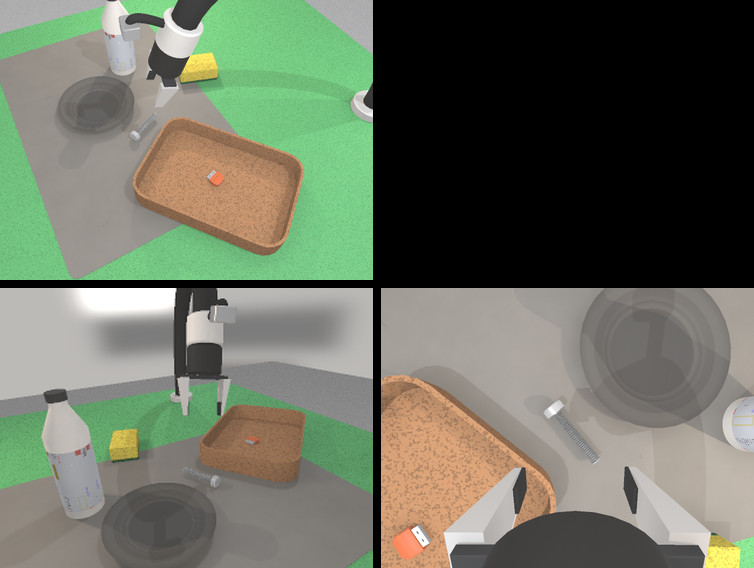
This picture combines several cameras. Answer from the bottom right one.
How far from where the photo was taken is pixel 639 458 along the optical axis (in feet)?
0.984

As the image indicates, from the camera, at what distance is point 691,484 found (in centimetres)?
30.7

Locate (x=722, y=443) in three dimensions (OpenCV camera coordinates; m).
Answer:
(0.191, 0.019, 0.311)

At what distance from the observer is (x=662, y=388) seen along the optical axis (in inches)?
11.73

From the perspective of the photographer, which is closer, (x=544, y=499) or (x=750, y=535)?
(x=544, y=499)

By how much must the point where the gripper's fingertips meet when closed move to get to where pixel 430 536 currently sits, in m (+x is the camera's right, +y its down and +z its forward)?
(-0.152, 0.084, 0.112)

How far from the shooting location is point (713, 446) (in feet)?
1.017

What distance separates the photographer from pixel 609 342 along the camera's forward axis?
28.9 cm

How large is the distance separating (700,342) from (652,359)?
62 millimetres

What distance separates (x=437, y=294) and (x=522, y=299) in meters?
0.091

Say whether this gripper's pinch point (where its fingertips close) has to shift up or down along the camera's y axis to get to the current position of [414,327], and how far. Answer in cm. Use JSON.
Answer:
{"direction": "up", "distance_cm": 13.9}

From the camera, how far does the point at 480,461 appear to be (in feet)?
0.909

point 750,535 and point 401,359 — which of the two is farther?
point 750,535

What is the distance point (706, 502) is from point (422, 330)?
1.255ft

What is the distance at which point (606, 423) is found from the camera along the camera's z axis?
0.295 metres

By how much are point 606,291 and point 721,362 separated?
0.155 meters

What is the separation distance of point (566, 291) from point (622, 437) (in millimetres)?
179

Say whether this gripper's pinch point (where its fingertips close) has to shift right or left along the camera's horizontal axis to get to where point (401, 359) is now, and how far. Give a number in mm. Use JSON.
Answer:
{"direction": "left", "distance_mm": 182}

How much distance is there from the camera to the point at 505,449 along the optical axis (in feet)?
0.784

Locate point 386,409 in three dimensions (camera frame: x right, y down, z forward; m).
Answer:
(-0.190, -0.020, 0.266)

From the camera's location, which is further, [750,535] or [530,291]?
[750,535]

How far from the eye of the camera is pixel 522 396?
0.284 m

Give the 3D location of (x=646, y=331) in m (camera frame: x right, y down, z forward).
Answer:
(0.092, -0.112, 0.295)

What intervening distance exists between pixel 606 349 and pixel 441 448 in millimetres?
212

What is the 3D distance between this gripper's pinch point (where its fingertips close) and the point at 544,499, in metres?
0.137
